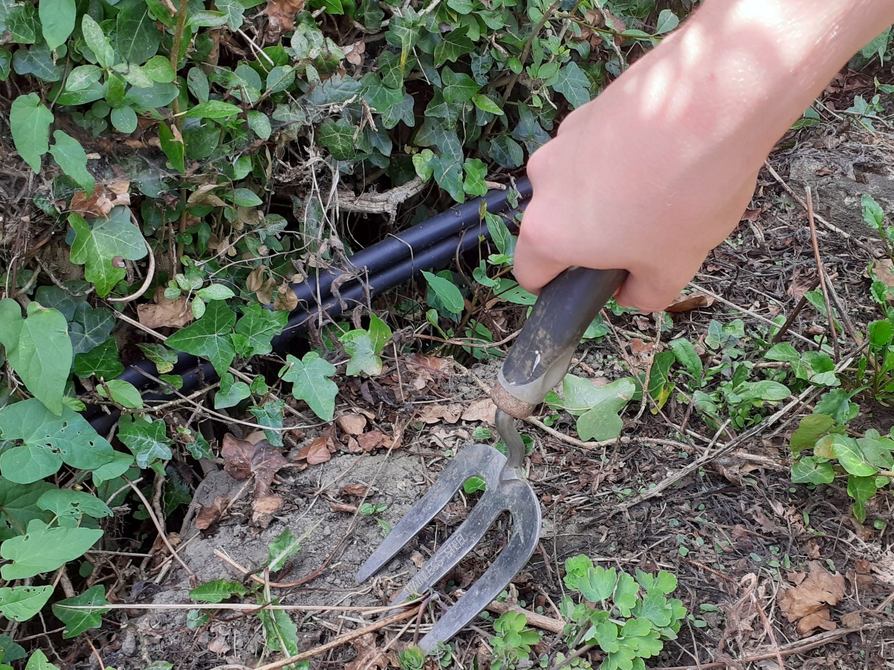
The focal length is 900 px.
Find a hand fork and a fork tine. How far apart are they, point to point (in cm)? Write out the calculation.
Hand fork: at (493, 465), depth ≈ 46.3 cm
Fork tine: at (499, 568), depth ≈ 43.9 cm
Difference in the image plane ≈ 4.9 cm
Depth difference = 46.3 - 43.9 = 2.4 cm
Distance = sqrt(difference in the image plane^2 + depth difference^2) = sqrt(4.9^2 + 2.4^2) = 5.5 cm
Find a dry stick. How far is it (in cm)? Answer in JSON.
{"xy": [821, 273], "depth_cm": 53.6}
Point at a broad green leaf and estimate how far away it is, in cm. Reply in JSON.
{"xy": [48, 442], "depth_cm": 42.9}
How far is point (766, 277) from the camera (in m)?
0.63
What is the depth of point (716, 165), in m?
0.31
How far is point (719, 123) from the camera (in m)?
0.30
